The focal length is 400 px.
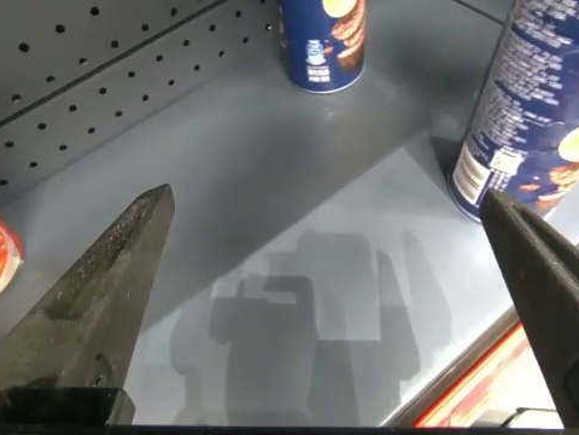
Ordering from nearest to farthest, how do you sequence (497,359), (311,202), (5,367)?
(5,367), (497,359), (311,202)

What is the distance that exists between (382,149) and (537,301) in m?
0.192

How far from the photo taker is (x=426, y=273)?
22.5cm

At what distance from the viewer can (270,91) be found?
0.314 m

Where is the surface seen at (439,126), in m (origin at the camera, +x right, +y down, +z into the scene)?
(0.106, -0.064, 0.275)

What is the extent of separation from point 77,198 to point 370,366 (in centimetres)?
23.1

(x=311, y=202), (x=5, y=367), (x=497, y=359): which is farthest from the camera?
(x=311, y=202)

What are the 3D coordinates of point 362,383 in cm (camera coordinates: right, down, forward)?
(3.8, 8.5, 20.0)

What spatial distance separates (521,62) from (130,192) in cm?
24.5

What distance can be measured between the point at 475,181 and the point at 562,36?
91 mm

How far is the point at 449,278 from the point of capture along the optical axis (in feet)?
0.727

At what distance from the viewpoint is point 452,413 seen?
0.188 metres

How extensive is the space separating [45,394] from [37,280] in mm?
230

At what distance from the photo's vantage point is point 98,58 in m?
0.266

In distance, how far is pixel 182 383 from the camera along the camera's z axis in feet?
0.695

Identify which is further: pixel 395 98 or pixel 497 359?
pixel 395 98

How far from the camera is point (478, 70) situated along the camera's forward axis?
0.965 ft

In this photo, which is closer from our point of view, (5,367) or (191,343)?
(5,367)

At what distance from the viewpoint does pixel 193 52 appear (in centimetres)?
30.7

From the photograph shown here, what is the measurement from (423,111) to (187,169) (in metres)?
0.175

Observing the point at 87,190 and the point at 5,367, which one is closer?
the point at 5,367

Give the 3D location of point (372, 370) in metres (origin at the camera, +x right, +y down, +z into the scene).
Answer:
(0.043, 0.079, 0.203)

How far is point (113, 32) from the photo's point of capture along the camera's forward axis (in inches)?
10.20
